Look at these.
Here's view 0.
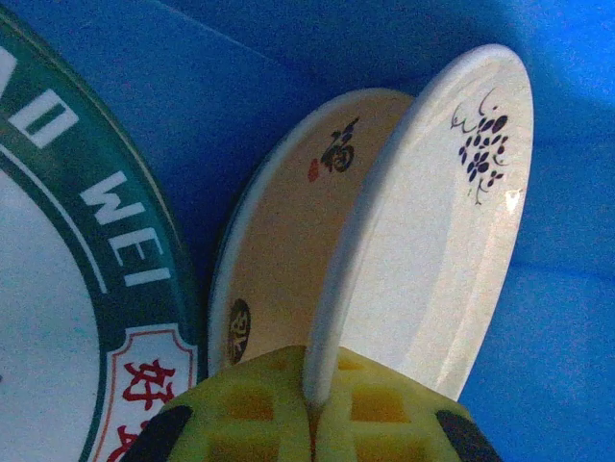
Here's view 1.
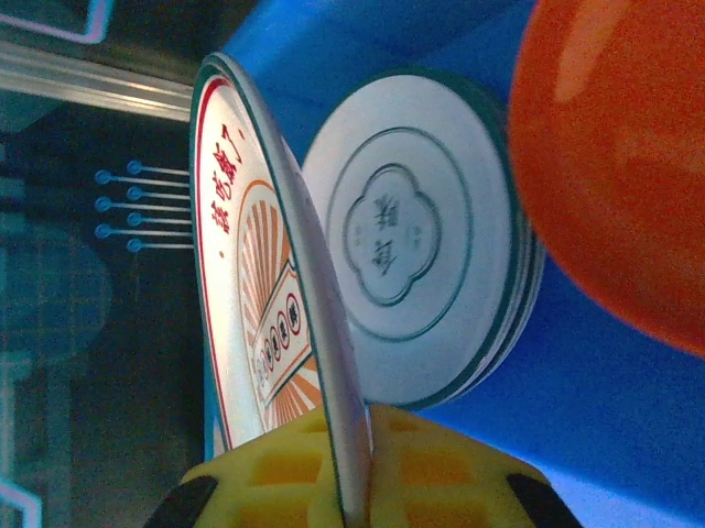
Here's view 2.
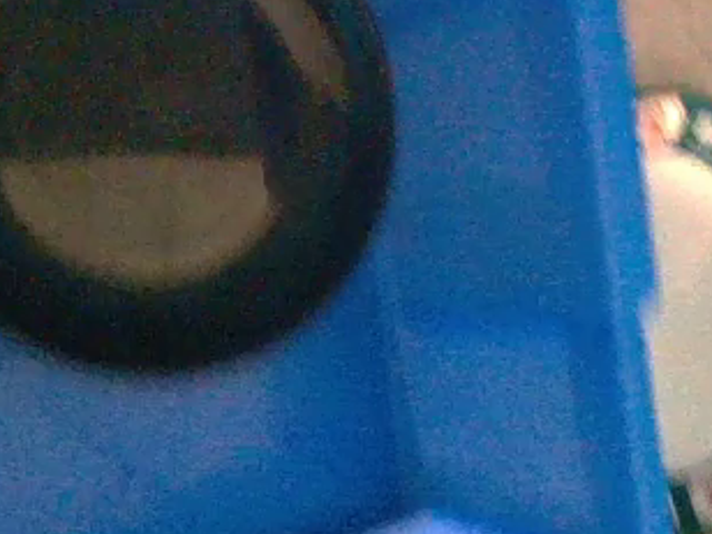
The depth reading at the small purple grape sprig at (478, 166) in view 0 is 14.0 centimetres.
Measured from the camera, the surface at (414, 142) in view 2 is 27.7 centimetres away.
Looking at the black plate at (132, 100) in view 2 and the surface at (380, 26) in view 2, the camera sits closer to the black plate at (132, 100) in view 2.
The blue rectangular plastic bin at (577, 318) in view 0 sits 16.4 centimetres from the camera.
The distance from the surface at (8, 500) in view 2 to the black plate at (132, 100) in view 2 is 10.9 centimetres.
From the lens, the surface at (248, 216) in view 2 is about 26.0 centimetres away.
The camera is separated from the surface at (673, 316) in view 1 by 12.0 centimetres.
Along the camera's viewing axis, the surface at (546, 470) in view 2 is 25.3 centimetres out.
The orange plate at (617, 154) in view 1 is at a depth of 13.9 centimetres.
